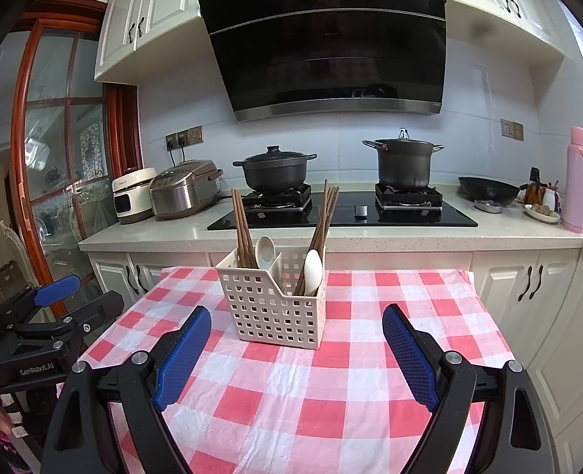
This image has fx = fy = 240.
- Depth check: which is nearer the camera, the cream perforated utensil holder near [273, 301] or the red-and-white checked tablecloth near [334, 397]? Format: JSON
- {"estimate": "red-and-white checked tablecloth"}
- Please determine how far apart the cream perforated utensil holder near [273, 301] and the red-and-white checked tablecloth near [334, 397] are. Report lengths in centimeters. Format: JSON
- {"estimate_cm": 15.9}
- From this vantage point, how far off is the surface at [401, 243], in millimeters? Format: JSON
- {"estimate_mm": 509}
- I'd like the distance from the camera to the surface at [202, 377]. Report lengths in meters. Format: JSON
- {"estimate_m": 0.303}
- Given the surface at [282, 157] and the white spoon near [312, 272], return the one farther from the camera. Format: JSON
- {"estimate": "surface at [282, 157]"}
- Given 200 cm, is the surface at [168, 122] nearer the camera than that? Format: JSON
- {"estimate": true}
